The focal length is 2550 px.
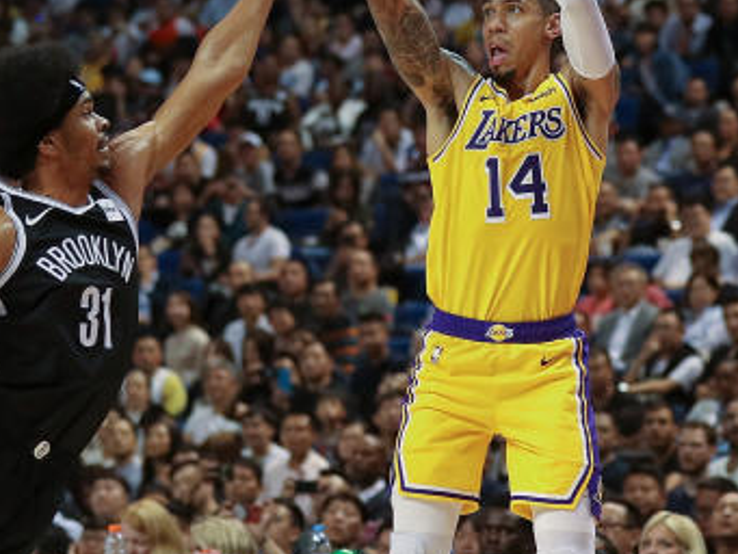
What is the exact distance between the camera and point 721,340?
1632 centimetres

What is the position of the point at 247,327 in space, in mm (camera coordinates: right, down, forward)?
(-853, 358, 18143)

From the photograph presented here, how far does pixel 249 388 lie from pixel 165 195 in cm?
509

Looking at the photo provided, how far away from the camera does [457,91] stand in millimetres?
8026

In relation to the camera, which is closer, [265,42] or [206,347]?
[206,347]

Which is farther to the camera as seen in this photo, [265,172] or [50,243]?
[265,172]

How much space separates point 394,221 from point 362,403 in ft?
12.7

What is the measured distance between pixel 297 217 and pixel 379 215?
114 cm

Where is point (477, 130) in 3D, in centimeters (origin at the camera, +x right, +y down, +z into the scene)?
(34, -45, 790)

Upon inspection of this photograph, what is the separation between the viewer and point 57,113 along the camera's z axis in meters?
6.87

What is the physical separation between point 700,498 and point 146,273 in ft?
26.9

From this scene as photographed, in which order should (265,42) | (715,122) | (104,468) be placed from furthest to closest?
(265,42), (715,122), (104,468)

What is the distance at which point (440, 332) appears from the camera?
790cm

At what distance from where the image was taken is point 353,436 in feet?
49.3

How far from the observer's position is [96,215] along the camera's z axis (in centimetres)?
694

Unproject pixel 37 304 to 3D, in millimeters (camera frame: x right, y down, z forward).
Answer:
(-864, 70, 6749)

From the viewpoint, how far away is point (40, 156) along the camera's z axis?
6923 millimetres

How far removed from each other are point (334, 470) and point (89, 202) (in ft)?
28.6

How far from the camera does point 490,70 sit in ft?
26.5

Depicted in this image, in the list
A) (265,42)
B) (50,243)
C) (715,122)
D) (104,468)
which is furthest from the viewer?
(265,42)

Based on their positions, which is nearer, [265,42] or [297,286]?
[297,286]

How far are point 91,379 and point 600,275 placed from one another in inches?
430

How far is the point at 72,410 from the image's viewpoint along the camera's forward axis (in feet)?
22.3
